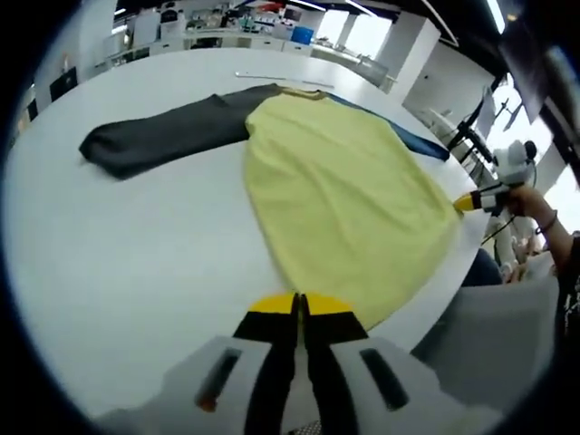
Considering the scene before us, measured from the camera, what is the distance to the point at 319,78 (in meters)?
0.520

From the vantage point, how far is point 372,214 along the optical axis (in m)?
0.206

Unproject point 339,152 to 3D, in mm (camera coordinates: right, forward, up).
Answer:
(58, 259, 85)

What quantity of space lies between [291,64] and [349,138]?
52.8 centimetres

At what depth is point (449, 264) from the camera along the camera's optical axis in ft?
0.658

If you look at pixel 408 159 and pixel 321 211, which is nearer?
pixel 321 211

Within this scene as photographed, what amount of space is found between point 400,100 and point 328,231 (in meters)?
4.879

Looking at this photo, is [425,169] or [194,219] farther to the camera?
[425,169]

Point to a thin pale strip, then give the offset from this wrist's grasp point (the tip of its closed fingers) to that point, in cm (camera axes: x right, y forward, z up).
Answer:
(272, 76), offset (-6.6, 28.5, 41.0)

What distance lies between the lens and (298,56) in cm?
75.0

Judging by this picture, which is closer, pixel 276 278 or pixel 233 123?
pixel 276 278

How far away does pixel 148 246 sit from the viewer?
11.8 cm

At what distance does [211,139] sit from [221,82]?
246 mm

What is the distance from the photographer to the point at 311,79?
18.81 inches

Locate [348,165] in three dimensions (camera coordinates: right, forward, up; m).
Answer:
(0.068, 0.246, 0.064)

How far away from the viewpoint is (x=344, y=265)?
0.522 feet

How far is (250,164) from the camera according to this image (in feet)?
0.642

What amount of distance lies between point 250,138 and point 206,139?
0.056m

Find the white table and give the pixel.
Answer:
[119, 253]
